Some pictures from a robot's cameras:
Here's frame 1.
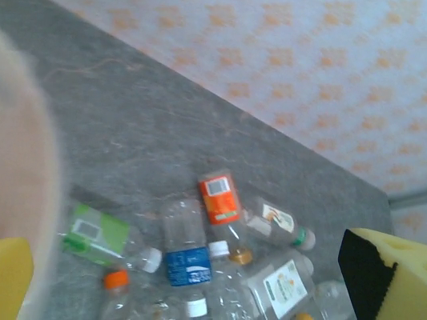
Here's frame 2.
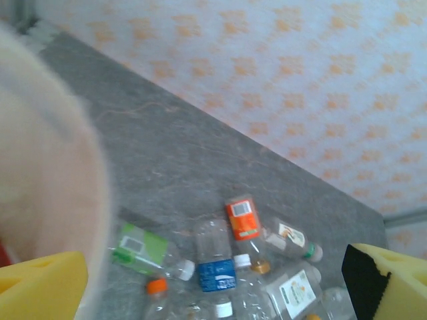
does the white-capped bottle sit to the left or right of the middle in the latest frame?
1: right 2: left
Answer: 2
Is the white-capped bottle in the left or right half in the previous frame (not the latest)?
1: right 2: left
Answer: 2
